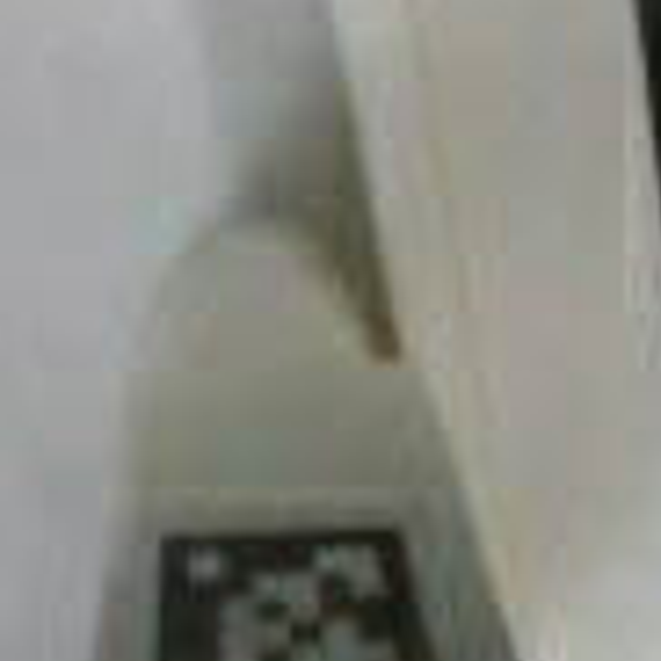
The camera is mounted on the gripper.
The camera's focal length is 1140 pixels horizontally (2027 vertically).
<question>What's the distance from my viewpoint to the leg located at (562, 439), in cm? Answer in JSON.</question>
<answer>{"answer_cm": 12.5}</answer>
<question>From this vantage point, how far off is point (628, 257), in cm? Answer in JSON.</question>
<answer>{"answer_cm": 12.2}</answer>
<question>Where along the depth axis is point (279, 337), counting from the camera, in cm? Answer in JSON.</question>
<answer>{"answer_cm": 12.9}</answer>
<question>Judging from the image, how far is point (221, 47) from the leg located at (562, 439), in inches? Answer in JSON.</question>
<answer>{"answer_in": 1.9}</answer>
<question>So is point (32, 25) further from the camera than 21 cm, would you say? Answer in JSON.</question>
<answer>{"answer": false}</answer>
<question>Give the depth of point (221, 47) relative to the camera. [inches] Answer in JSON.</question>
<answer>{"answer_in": 5.5}</answer>
